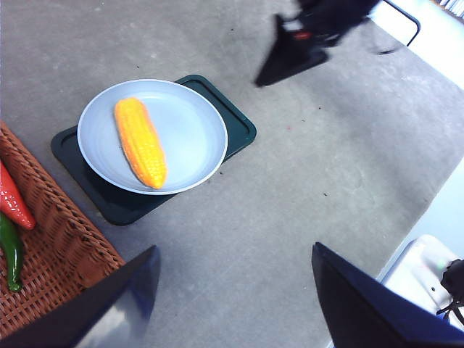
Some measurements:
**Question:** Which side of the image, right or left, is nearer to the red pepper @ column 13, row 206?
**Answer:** left

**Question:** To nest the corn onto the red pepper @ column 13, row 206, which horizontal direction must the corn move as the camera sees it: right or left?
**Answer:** left

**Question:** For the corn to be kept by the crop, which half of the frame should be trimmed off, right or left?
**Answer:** right

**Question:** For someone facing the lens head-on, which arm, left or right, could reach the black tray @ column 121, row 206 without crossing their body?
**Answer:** right

